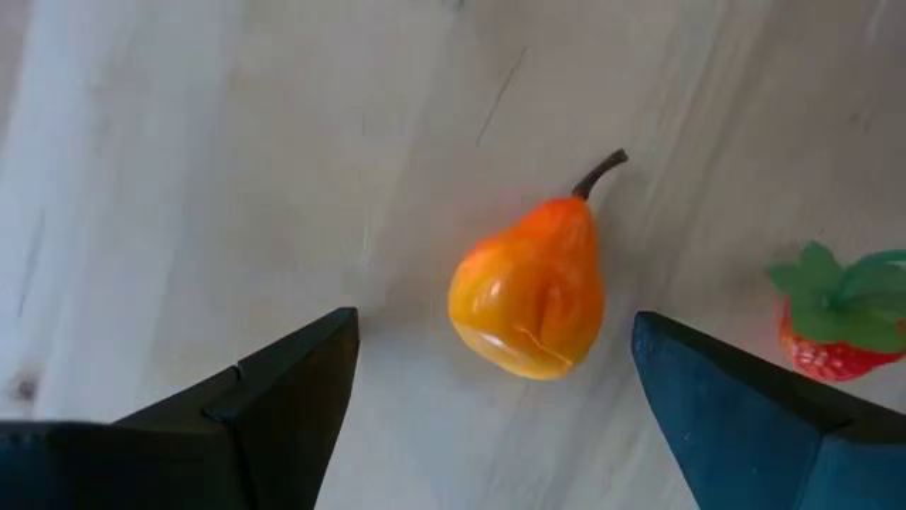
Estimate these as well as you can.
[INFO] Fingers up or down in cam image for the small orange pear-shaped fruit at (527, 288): Up.
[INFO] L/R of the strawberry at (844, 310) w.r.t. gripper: Right.
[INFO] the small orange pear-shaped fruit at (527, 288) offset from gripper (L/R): Right 3 millimetres.
